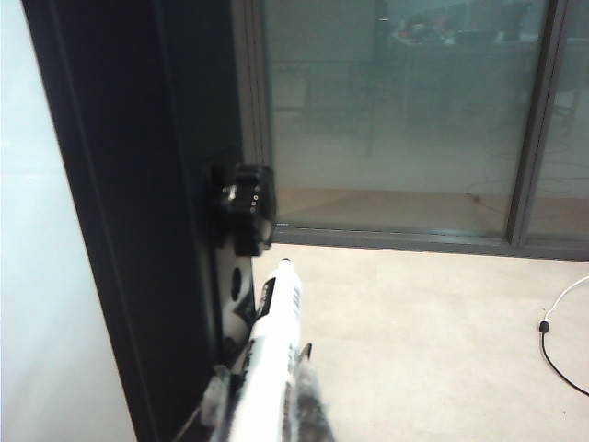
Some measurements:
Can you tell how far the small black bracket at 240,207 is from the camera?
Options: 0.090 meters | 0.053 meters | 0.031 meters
0.090 meters
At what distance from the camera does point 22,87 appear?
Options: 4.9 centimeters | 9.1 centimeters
9.1 centimeters
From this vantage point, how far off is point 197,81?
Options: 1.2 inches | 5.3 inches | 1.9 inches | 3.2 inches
3.2 inches
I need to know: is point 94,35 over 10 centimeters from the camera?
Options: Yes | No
No
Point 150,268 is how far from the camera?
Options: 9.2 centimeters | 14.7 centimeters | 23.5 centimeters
9.2 centimeters
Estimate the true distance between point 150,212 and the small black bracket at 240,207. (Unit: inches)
0.7 inches.
